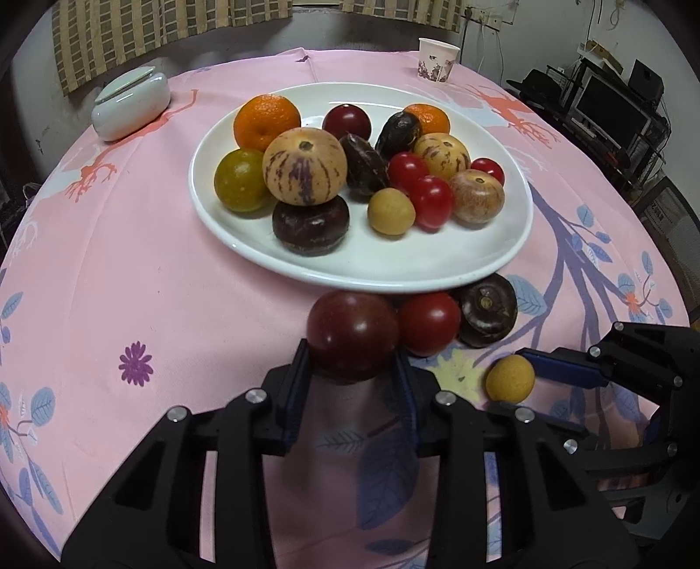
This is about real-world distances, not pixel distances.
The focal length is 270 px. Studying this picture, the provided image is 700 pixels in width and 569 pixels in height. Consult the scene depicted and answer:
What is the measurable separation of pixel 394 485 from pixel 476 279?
0.10m

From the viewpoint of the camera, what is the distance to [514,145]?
264 millimetres

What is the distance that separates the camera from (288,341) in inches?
5.02

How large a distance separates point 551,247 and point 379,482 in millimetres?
214

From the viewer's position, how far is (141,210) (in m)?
0.17

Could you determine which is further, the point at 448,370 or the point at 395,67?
the point at 395,67

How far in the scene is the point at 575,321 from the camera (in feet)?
0.47

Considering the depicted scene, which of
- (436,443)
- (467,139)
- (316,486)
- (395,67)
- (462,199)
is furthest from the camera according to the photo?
(395,67)

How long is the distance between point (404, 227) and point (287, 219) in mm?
66

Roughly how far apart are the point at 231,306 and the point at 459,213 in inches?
5.82

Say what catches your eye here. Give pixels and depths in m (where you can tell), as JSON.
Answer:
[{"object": "white lidded jar", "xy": [131, 103]}, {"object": "white plate", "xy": [503, 244], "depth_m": 0.141}, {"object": "pink floral cloth", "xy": [131, 284], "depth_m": 0.132}, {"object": "dark red tomato", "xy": [352, 334], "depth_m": 0.098}, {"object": "paper cup", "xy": [437, 60], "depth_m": 0.318}]

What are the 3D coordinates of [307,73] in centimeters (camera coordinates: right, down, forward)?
(-6.7, -32.4, 33.2)

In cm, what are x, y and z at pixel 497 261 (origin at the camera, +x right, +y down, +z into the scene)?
(7.5, -0.8, 12.2)

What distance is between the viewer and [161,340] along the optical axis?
0.388 feet

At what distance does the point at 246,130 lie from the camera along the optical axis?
14.0cm

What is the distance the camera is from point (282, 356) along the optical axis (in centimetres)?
12.3

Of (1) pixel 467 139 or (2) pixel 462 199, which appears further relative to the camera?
(1) pixel 467 139

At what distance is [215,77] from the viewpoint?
0.34m
